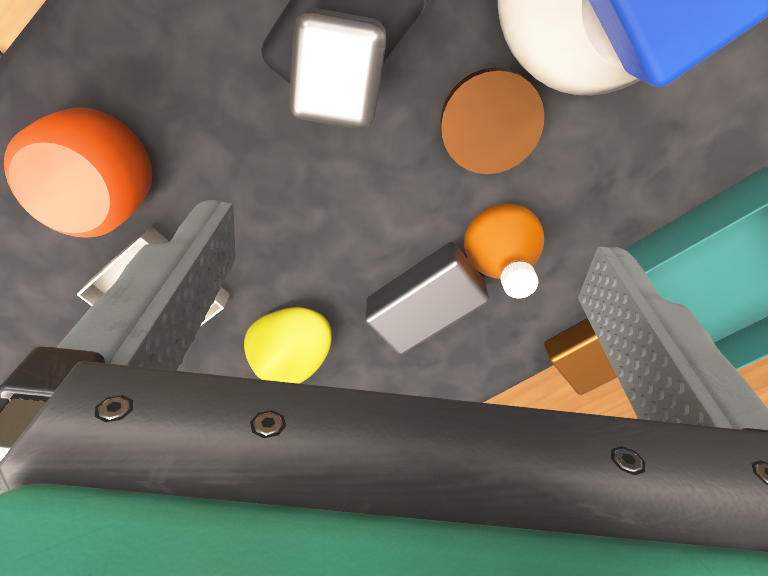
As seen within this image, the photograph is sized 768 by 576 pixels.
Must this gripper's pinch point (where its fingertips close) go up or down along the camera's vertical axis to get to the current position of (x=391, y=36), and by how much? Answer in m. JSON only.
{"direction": "up", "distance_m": 0.196}

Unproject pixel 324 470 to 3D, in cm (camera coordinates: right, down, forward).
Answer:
(-0.8, 2.3, 6.6)

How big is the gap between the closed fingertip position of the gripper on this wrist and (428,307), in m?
0.428

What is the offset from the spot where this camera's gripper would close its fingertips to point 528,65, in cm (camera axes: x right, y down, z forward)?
(12.1, -19.0, 30.9)

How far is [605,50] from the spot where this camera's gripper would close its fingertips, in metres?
0.319

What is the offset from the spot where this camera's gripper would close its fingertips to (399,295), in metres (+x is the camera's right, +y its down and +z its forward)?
(0.008, 0.020, 0.421)

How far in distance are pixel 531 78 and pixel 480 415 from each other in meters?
0.497

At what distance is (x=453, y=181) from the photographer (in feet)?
1.839

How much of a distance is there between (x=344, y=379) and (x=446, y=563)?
0.667 m

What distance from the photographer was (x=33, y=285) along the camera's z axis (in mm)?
634

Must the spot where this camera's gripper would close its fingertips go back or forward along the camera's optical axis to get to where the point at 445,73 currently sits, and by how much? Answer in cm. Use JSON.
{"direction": "forward", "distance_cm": 33.8}

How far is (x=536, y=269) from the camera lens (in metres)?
0.619

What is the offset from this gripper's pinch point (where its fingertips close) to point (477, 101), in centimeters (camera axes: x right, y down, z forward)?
(8.0, -16.7, 33.6)

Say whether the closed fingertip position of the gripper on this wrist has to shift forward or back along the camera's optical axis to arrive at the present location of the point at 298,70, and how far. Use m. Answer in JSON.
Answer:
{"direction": "forward", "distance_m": 0.234}

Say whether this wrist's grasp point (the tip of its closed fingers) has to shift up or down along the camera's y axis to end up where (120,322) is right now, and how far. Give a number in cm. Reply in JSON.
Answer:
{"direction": "down", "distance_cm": 1.8}

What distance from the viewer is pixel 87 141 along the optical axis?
1.530 ft

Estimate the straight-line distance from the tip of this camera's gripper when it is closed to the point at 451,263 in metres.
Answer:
0.401

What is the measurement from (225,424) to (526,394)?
1.859 m

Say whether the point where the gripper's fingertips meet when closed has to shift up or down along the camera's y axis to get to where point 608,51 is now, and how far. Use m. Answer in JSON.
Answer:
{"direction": "up", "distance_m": 0.165}

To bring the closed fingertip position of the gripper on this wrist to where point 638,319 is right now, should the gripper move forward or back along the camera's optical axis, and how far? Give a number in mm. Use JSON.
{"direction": "back", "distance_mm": 32}
